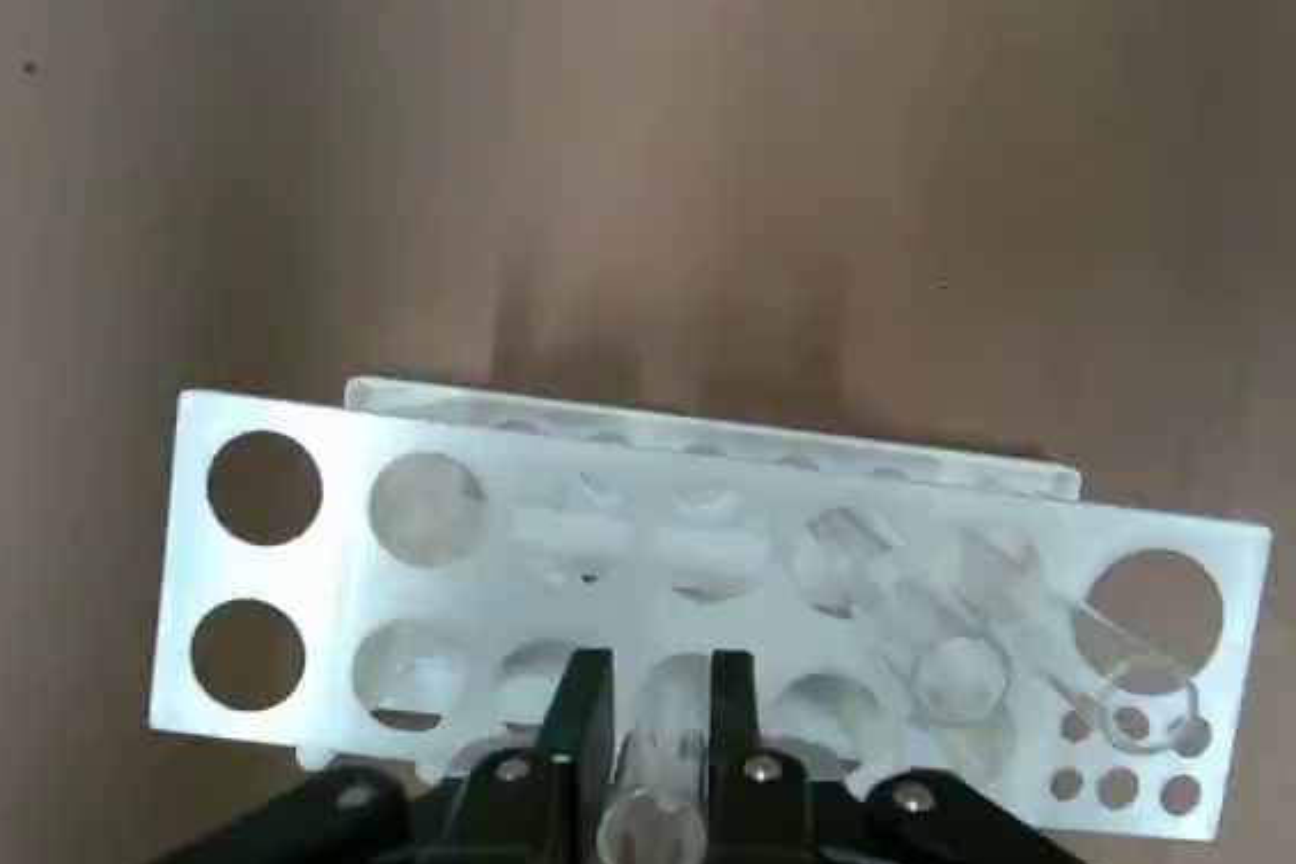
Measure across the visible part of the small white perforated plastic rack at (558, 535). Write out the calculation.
Actual size: about 22.2 cm
Edge pixels: (169, 552), (1245, 677)
Size in pixels = sqrt((1245 - 169)^2 + (677 - 552)^2) = 1083 px
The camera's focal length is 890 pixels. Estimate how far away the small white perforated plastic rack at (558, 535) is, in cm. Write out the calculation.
Distance from the camera = focal length * actual size / size in pixels = 890 * 22.2 / 1083 = 18.2 cm
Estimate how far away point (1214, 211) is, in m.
0.28
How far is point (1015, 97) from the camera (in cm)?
27.0
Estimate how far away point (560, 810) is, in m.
0.11
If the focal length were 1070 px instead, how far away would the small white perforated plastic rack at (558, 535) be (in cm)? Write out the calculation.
Distance from the camera = focal length * actual size / size in pixels = 1070 * 22.2 / 1083 = 21.9 cm
